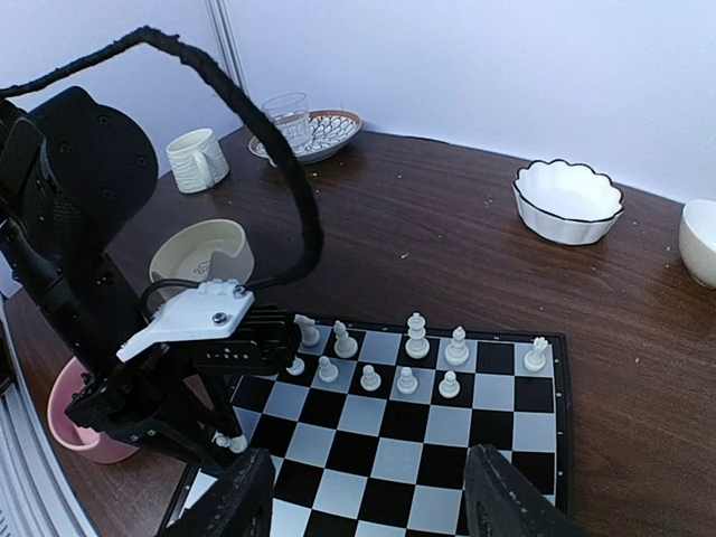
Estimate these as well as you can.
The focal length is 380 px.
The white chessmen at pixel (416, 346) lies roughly twenty-one centimetres from the fingertips.
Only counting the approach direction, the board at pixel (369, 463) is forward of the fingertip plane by ten centimetres.
